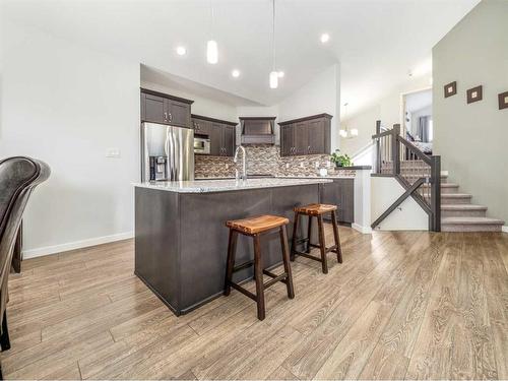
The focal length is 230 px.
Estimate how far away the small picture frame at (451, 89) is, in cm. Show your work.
Edge pixels: (456, 81), (444, 97)
Actual span ≈ 39.8 cm
Apparent span = √((456 − 444)² + (97 − 81)²) = 20 px
Distance from the camera = focal length × actual span / apparent span = 230 × 39.8 / 20 = 457.7 cm
